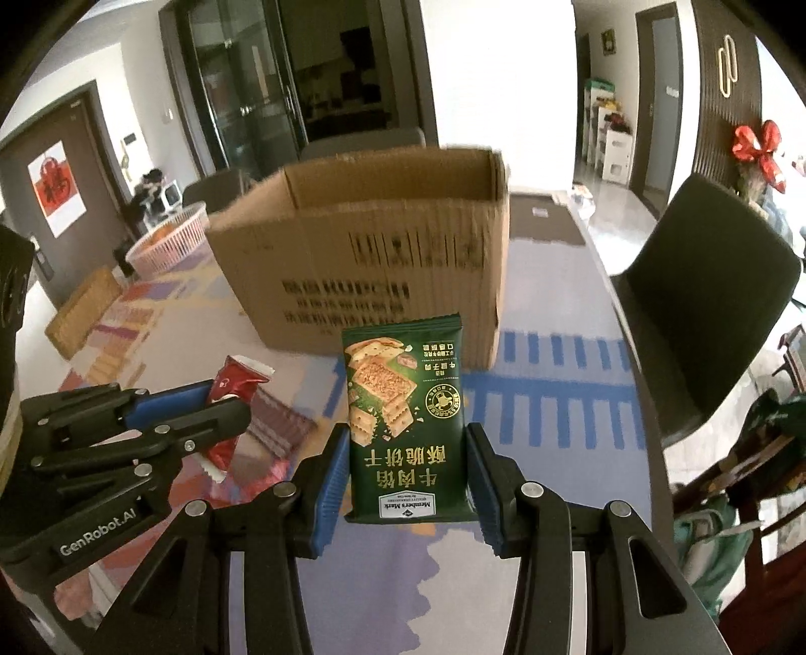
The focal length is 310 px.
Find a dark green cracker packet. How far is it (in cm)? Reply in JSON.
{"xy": [404, 383], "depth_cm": 11.5}
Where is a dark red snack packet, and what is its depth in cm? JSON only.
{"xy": [239, 378], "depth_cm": 13.9}
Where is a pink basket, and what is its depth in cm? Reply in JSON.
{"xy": [146, 258], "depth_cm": 49.0}
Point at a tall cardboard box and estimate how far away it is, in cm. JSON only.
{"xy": [334, 244], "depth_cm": 18.6}
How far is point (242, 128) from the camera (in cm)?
131.7
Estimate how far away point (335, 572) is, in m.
0.164
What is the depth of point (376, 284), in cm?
20.7
